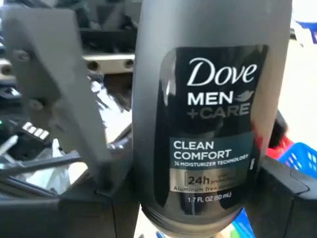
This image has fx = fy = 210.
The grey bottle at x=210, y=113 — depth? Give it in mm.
62mm
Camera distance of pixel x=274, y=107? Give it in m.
0.069m
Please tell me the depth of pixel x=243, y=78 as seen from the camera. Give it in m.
0.059m
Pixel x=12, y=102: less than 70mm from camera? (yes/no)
no
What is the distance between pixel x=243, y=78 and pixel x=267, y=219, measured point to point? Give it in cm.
5.0cm
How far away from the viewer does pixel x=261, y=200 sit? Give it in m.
0.075m
